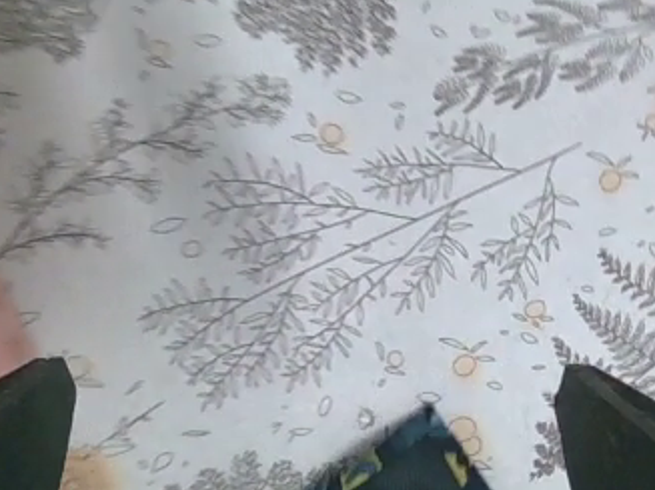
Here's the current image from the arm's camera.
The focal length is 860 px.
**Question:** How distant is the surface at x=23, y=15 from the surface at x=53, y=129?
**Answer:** 3.7 centimeters

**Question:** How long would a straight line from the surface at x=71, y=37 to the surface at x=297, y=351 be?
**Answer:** 12.9 centimeters

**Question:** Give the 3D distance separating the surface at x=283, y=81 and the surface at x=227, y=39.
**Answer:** 2.3 centimeters

